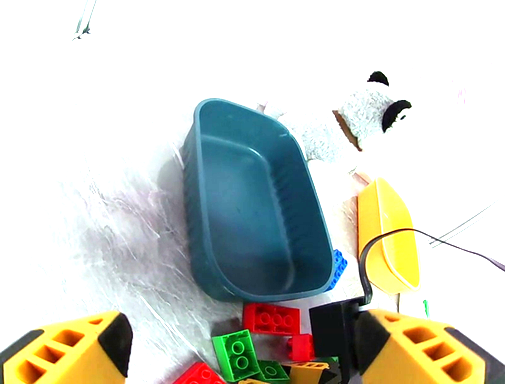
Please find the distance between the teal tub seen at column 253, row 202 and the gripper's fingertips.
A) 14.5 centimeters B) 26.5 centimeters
B

